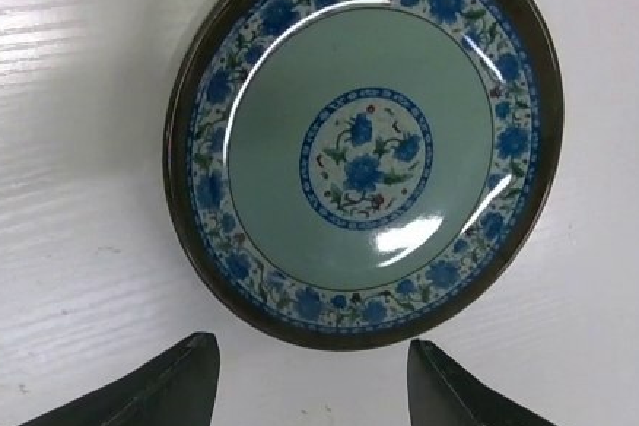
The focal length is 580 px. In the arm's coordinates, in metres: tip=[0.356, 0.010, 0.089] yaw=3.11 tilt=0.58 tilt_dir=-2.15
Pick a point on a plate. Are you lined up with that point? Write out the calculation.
Plate: at (362, 148)
Where the gripper would land: (253, 260)
Offset right in the picture ~ 0.043 m
Offset up in the picture ~ 0.038 m
Picture right, in the arm's axes = (cos(yaw), sin(yaw)) = (cos(3.11), sin(3.11)) = (-1.000, 0.032)
Picture up, in the arm's axes = (-sin(yaw), cos(yaw)) = (-0.032, -1.000)
Move = offset right * picture right + offset up * picture up = 0.043 * (-1.000, 0.032) + 0.038 * (-0.032, -1.000) = (-0.044, -0.037) m
Goal = tip + move = (0.356, 0.010) + (-0.044, -0.037) = (0.312, -0.027) m
Distance to move = sqrt((-0.044)**2 + (-0.037)**2) = 0.057 m
Lined up (within 0.02 m)? 0.057 >= 0.02, so no
